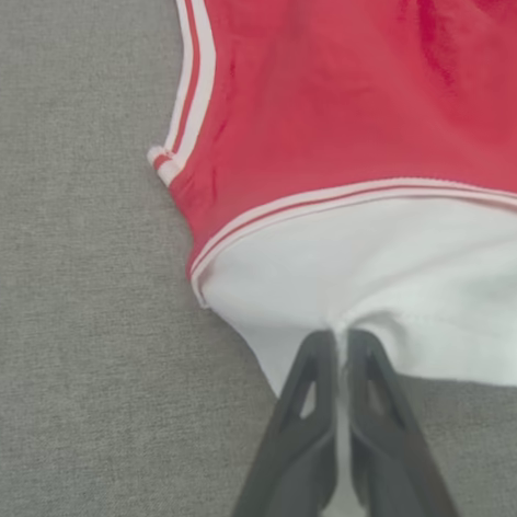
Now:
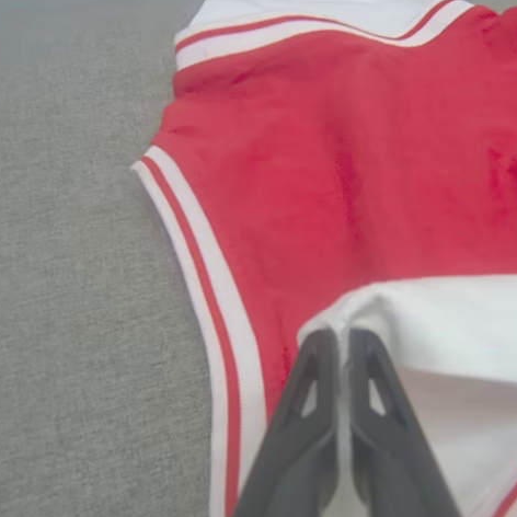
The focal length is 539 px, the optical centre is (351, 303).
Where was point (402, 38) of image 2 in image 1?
out of view
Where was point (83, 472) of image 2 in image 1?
[101, 102]
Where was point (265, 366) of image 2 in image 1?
[219, 69]
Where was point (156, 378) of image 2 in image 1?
[152, 67]
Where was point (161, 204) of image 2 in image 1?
out of view
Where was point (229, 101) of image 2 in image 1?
out of view
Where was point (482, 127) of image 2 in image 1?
out of view
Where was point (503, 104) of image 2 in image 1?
out of view
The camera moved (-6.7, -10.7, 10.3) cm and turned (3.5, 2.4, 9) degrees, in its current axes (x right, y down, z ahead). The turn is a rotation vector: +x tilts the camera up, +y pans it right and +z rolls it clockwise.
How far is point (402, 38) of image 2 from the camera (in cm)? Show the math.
In image 1: out of view, so can't triangulate
Depth ≈ 26.2 cm
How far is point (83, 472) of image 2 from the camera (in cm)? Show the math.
In image 1: (101, 102)
Lens distortion: small
Corrected for the turn = (101, 102) rotated by (-3.5, -2.4, -9) degrees = (52, 178)
Shift in y = 178 - 472 = -294 px
Pixels from centre = 178 - 303 = -125 px
Depth = (focal length × move down - pixels from centre × move ahead) / shift = (539 × (-10.7) - (-125) × 10.3) / (-294) = (-5767.3 - (-1287.5)) / (-294) = -4479.8 / (-294) = 15.2 cm
